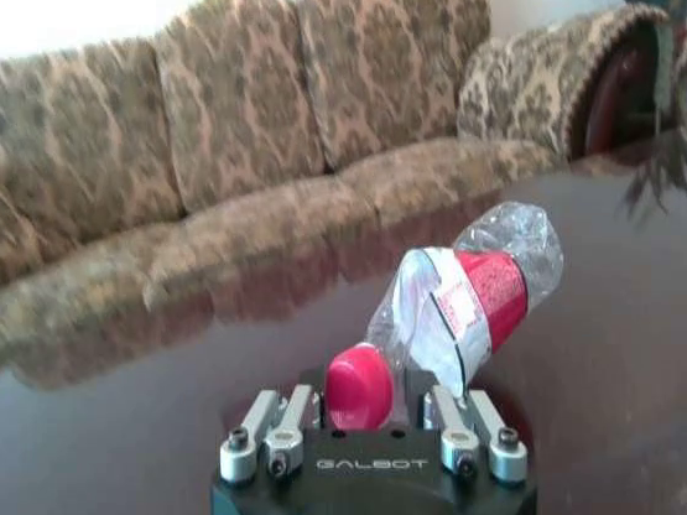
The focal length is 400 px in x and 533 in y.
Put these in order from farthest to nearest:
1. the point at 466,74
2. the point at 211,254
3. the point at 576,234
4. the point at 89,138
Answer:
the point at 466,74 → the point at 89,138 → the point at 211,254 → the point at 576,234

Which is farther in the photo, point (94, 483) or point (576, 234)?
point (576, 234)

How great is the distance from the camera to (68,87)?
1.322m

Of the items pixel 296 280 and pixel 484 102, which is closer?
pixel 296 280

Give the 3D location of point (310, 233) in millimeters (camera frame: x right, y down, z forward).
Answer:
(-77, -42, 928)

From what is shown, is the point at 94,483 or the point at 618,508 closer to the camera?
the point at 618,508

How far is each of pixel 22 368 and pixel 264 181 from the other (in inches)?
38.95

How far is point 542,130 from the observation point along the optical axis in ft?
3.582

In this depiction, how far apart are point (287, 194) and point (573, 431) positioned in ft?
3.387

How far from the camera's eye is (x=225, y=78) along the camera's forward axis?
1418 mm

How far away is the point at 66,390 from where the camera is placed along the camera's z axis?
0.415 meters

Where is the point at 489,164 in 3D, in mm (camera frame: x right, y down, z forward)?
(377, -182, 1040)

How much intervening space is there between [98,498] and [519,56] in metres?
1.357

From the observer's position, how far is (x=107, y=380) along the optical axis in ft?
1.352

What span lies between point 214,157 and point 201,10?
1.333 ft

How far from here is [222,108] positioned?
1.416 m

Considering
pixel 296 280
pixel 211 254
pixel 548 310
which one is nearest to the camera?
pixel 548 310

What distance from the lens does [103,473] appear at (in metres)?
0.288

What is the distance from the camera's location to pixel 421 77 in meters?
1.507

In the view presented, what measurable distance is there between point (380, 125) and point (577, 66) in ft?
2.131

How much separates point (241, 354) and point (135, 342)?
0.580 feet

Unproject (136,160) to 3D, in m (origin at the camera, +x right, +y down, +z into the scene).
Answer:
(-0.711, -0.251, 1.364)

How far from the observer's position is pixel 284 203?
3.600ft
